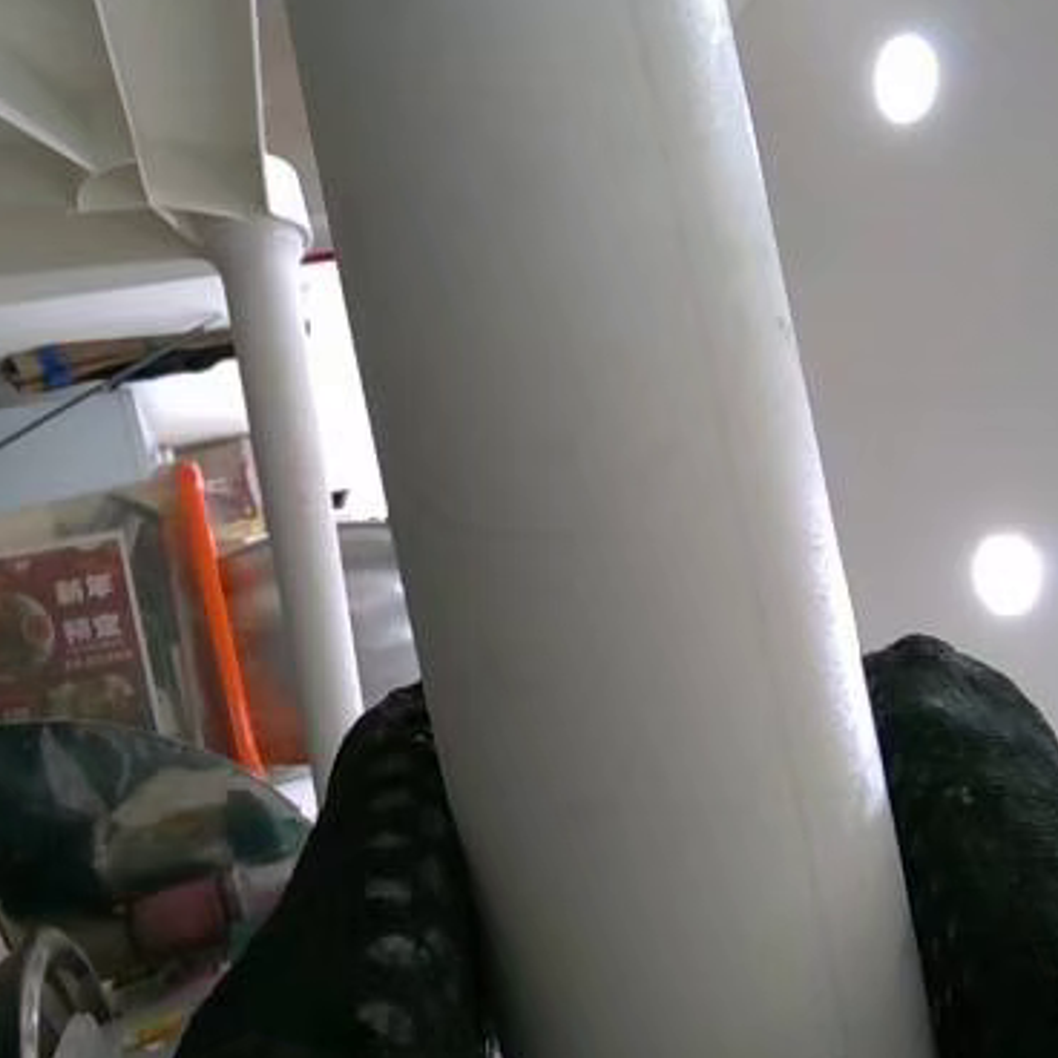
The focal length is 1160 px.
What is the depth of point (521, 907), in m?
0.07
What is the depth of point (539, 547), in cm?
6.8
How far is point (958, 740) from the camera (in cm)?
7.2
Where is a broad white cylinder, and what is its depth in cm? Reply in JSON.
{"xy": [544, 185], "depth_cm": 6.6}
